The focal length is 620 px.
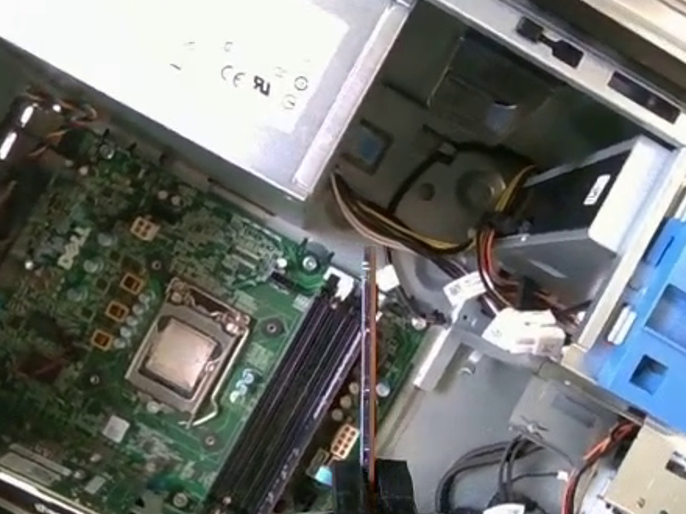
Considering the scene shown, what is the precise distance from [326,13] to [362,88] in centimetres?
2.8

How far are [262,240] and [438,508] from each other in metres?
0.194

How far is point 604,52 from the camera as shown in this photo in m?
0.212

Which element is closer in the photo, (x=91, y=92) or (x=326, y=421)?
(x=91, y=92)

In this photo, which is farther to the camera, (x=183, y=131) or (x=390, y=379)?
(x=390, y=379)

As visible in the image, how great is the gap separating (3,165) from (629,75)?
24.4 cm

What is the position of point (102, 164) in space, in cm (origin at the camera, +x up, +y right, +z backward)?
(5.3, -13.8, -35.0)

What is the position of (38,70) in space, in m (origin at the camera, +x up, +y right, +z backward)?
(0.078, -0.129, -0.258)

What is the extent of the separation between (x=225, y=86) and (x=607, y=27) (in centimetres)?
12.7

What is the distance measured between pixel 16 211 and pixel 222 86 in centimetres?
13.9

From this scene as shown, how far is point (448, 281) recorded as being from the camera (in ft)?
1.235

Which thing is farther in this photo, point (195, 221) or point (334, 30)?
point (195, 221)

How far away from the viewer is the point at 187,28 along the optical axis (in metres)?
0.213

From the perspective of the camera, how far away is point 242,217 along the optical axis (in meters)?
0.359

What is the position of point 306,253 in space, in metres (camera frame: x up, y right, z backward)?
(0.002, -0.021, -0.357)

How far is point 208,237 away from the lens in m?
0.353

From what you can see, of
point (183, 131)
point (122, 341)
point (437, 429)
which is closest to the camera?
point (183, 131)

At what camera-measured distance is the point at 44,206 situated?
34.8cm

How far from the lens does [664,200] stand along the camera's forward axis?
0.217 meters

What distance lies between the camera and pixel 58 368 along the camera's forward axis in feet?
1.129

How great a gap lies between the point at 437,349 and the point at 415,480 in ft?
0.278

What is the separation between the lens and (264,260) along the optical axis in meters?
0.355

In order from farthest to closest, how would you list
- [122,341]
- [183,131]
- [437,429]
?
[437,429] → [122,341] → [183,131]
